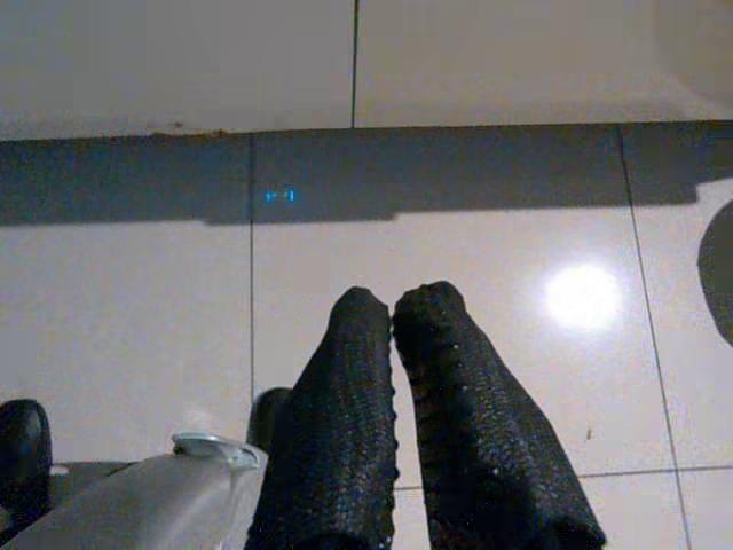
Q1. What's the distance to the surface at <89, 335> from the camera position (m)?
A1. Approximately 0.636 m

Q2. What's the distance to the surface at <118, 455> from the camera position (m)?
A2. Approximately 0.598 m

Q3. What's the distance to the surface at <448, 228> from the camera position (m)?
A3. Approximately 0.670 m

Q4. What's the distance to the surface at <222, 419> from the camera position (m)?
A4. Approximately 0.605 m

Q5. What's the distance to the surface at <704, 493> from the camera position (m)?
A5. Approximately 0.611 m

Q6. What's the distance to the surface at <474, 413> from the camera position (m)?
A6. Approximately 0.063 m

